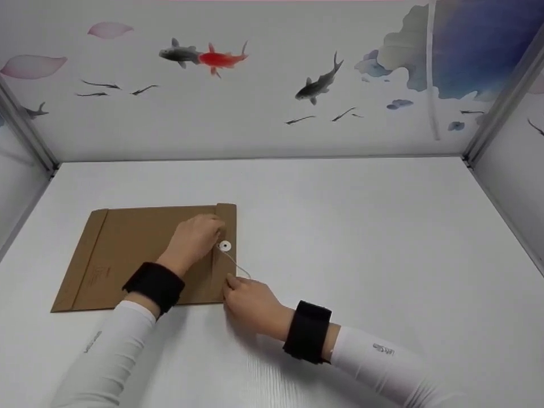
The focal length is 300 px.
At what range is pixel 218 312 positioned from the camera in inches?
21.75

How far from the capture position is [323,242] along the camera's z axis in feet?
2.147

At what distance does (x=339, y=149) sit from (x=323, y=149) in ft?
0.153

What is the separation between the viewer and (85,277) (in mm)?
584

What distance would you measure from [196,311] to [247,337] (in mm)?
106

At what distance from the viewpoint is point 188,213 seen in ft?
2.266

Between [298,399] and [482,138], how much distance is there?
819 millimetres

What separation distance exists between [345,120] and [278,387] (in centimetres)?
63.8

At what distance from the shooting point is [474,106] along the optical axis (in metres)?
0.786

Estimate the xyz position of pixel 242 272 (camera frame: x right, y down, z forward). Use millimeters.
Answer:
(-59, 138, 607)

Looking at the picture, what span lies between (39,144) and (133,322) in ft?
2.184

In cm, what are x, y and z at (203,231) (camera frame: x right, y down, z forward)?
(-12.3, 4.9, 53.6)

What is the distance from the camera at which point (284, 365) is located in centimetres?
49.3

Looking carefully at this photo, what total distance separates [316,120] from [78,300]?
66.9cm

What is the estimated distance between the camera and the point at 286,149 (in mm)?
846

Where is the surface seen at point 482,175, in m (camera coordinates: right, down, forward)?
(0.607, -0.082, 0.867)

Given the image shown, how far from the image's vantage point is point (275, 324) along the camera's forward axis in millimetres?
442

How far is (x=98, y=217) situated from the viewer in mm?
680
